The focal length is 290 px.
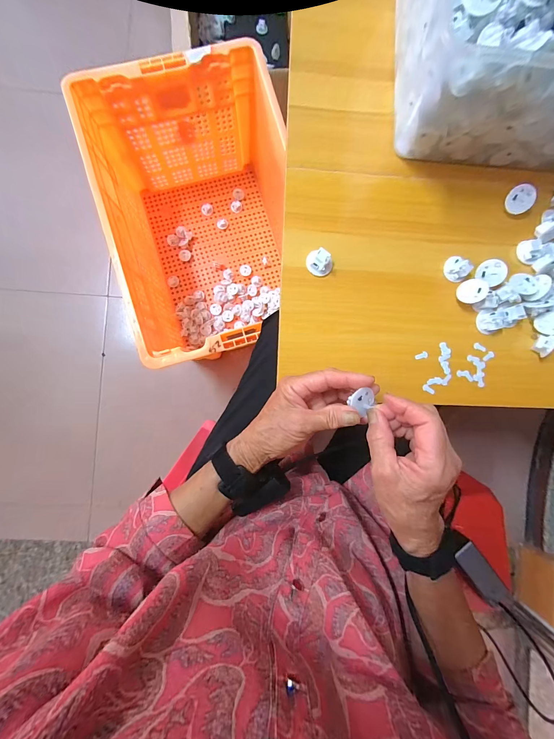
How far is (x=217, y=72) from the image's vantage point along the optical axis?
0.588 m

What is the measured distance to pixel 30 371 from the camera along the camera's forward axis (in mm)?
1042

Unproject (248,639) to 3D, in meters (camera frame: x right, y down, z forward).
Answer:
(-0.021, 0.201, 0.212)

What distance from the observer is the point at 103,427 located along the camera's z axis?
0.835 m

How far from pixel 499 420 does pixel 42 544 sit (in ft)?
4.755

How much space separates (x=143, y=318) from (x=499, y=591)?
868 mm

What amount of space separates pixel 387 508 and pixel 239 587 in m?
0.150

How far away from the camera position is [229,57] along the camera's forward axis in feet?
1.889

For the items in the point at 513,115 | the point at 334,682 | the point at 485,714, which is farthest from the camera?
the point at 513,115

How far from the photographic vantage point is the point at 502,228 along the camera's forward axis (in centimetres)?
38.9

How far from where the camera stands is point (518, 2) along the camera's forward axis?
24.1 cm

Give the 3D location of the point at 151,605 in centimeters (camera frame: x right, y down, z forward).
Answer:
(-8.3, 15.6, 18.9)

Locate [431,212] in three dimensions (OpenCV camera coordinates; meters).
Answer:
(0.210, -0.214, 0.389)

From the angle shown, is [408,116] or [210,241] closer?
[408,116]

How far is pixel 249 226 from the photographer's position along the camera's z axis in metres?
0.865

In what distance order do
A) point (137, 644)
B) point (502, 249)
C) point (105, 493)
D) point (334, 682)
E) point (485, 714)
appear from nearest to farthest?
point (137, 644)
point (334, 682)
point (485, 714)
point (502, 249)
point (105, 493)

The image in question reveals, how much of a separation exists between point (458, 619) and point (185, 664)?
0.251 metres

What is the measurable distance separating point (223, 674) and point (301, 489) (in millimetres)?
222

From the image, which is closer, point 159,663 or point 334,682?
point 159,663

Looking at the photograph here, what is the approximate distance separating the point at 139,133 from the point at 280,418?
2.521ft

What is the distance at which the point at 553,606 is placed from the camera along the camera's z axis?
0.772 m

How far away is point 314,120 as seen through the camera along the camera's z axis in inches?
14.78

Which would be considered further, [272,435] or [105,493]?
[105,493]
